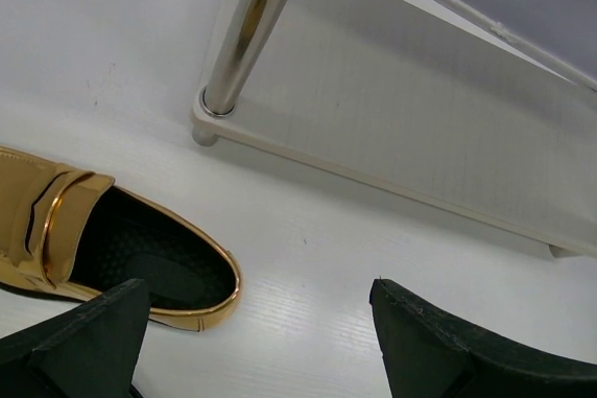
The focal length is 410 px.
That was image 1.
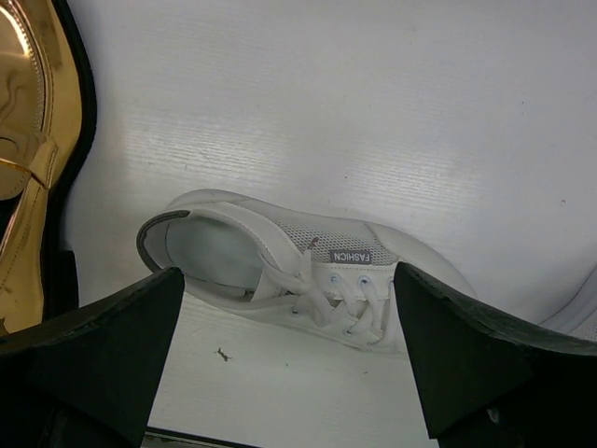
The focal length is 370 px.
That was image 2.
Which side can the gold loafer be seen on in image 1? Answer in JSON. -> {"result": "left"}
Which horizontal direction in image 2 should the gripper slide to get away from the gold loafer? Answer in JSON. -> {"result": "right"}
